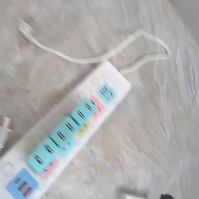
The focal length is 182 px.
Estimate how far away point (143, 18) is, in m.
0.52
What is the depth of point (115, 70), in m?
0.38
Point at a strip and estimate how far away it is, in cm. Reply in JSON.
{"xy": [109, 78], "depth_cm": 37.2}
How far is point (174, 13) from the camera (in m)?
0.57
